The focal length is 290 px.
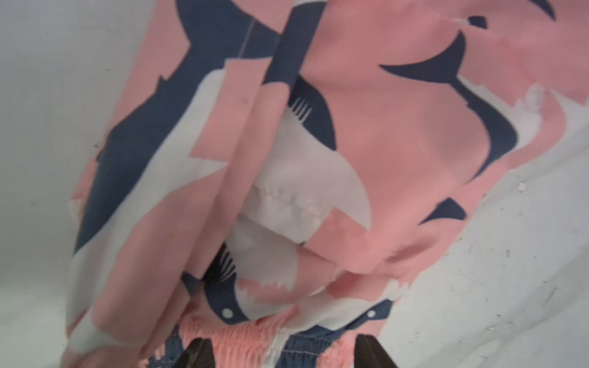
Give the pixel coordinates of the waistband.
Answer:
(242, 349)

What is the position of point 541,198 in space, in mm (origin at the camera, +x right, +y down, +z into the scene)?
(191, 10, 245)

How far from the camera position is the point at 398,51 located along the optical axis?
13.5 centimetres

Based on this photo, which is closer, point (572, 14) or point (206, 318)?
point (206, 318)

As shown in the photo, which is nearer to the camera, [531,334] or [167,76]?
[167,76]

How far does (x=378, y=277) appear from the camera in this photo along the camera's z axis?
14.2 cm

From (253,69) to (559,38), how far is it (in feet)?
0.484

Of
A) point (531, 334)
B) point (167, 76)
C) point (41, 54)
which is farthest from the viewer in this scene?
point (531, 334)

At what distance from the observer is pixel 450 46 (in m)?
0.139

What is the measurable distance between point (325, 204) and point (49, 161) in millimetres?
133

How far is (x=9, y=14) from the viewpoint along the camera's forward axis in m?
0.119

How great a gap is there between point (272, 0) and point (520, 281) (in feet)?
0.883

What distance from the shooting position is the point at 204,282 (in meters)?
0.126

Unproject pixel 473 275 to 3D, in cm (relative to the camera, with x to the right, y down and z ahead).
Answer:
(13.1, 6.3, 22.9)

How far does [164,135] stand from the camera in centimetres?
9.5

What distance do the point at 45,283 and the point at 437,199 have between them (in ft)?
0.619

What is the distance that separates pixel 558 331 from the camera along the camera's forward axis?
0.268 m

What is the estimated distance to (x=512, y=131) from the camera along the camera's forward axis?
0.451 feet
